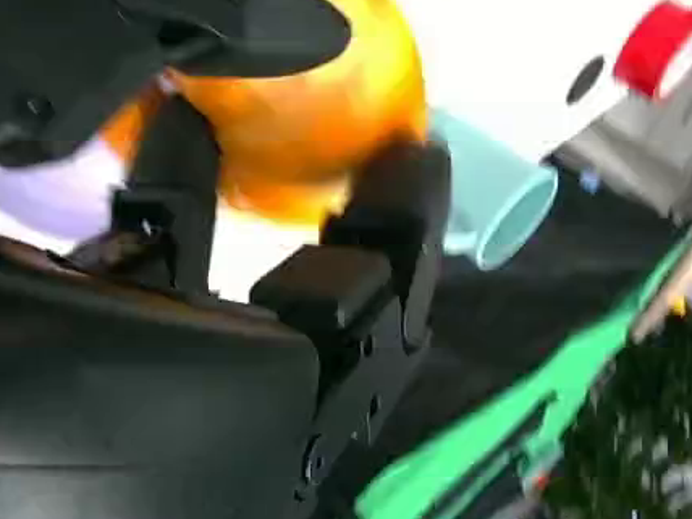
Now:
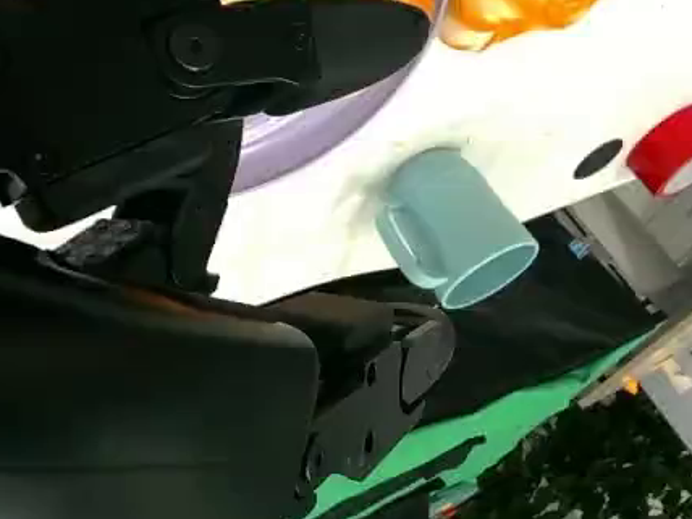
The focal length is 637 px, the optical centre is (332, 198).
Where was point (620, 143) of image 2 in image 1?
[601, 59]
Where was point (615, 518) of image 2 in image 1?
out of view
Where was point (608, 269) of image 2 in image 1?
[624, 194]
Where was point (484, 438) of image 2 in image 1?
[554, 397]
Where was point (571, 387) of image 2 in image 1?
[623, 321]
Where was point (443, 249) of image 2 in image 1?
[464, 208]
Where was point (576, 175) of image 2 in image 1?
[569, 100]
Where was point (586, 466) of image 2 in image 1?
[657, 396]
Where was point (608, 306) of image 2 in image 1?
[635, 229]
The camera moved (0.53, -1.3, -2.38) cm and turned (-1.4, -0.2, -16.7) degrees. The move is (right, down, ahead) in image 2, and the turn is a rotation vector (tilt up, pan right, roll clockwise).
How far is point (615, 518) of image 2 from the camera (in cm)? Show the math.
In image 1: out of view, so can't triangulate
Estimated depth ≈ 367.1 cm
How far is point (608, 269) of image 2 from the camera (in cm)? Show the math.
In image 1: (624, 194)
Lens distortion: small
Without the rotation = (624, 194) rotated by (1.4, 0.2, 16.7) degrees = (617, 263)
Shift in x = 617 - 608 = 9 px, too small to triangulate
Estimated depth ≈ 109.8 cm
